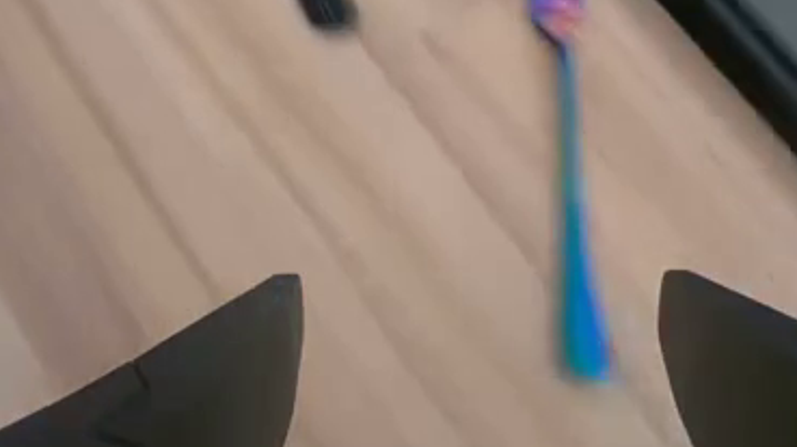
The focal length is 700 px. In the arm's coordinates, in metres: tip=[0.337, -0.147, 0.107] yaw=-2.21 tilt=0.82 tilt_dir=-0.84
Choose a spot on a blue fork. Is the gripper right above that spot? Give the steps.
Blue fork: at (566, 158)
Spot straight below the gripper: (373, 403)
Error right in the picture ~ 0.071 m
Error up in the picture ~ 0.094 m
Picture right, in the arm's axes = (cos(yaw), sin(yaw)) = (cos(-2.21), sin(-2.21)) = (-0.597, -0.803)
Picture up, in the arm's axes = (-sin(yaw), cos(yaw)) = (0.803, -0.597)
Move = error right * picture right + error up * picture up = 0.071 * (-0.597, -0.803) + 0.094 * (0.803, -0.597) = (0.033, -0.113) m
Goal = tip + move = (0.337, -0.147) + (0.033, -0.113) = (0.370, -0.260) m
Distance to move = sqrt(0.033**2 + (-0.113)**2) = 0.118 m
Lined up (within 0.02 m)? 0.118 >= 0.02, so no
